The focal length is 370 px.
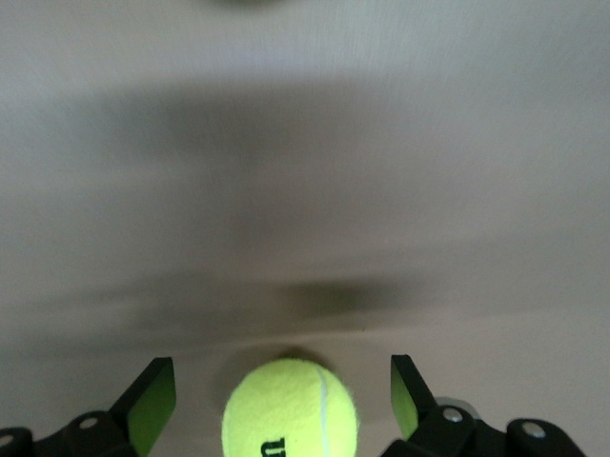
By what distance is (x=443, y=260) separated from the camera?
0.626ft

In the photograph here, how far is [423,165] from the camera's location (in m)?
0.17

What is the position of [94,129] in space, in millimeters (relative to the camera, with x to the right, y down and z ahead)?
(-98, -46, 168)

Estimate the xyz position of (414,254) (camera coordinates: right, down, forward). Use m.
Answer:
(0.055, 0.013, 0.190)

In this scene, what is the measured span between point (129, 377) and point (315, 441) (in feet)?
0.41

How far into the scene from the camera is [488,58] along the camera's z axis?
0.15 metres

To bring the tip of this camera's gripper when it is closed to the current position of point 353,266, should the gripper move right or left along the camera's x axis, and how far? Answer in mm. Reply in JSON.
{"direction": "right", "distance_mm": 35}

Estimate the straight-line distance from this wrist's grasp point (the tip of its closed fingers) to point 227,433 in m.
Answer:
0.05

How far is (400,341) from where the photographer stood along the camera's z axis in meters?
0.21

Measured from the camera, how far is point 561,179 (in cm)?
17.4

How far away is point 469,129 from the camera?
16.6 centimetres

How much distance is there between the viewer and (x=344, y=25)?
0.496 ft

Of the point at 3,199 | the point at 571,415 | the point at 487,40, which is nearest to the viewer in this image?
the point at 487,40

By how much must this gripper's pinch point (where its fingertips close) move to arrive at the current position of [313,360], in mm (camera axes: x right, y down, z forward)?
(14, 17, 53)

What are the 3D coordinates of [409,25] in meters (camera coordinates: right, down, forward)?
(0.042, -0.085, 0.151)

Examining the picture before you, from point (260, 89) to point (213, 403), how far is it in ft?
0.62

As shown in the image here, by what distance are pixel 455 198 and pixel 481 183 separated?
0.01 metres

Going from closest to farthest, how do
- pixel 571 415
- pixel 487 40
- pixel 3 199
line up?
pixel 487 40 < pixel 3 199 < pixel 571 415

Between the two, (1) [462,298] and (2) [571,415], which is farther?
(2) [571,415]

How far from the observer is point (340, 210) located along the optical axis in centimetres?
18.1

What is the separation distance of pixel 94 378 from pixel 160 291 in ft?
0.26

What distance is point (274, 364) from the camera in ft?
0.63

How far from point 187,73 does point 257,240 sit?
0.08 meters

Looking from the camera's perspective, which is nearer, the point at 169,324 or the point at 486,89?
the point at 486,89

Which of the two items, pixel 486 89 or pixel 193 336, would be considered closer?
pixel 486 89

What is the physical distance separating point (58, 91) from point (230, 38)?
0.265 feet

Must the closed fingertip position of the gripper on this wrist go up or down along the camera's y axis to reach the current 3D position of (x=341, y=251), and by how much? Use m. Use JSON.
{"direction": "up", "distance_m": 0.049}
